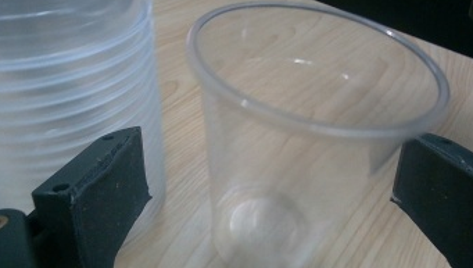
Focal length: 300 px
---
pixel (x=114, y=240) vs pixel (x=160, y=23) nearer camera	Pixel (x=114, y=240)
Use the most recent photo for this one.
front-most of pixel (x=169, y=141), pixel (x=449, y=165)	Pixel (x=449, y=165)
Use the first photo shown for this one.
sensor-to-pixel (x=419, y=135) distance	9 cm
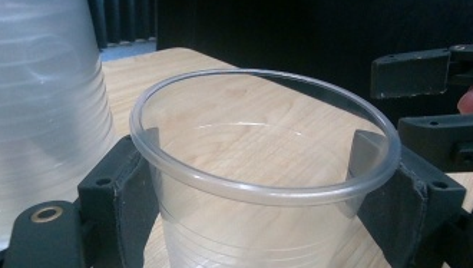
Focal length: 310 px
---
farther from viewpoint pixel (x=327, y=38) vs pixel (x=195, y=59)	Pixel (x=327, y=38)
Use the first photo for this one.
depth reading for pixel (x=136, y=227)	13 cm
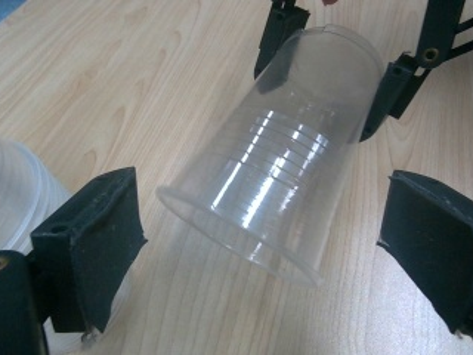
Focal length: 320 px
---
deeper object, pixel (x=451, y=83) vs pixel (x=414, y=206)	Pixel (x=451, y=83)
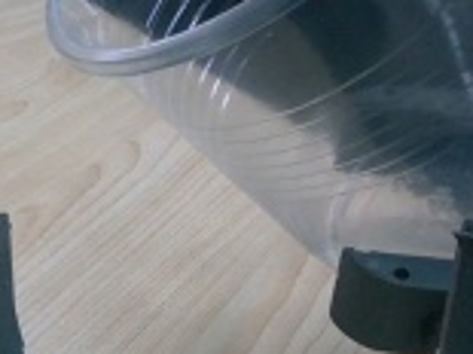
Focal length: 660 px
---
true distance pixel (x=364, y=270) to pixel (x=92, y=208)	20 cm
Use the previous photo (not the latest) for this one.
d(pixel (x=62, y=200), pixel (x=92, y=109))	17 cm
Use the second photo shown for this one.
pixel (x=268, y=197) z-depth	6 cm
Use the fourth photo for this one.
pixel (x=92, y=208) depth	30 cm
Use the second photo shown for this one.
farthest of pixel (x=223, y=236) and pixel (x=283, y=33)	Pixel (x=283, y=33)
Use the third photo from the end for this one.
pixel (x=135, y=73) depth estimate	43 cm
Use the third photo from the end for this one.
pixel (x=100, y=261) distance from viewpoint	7 cm
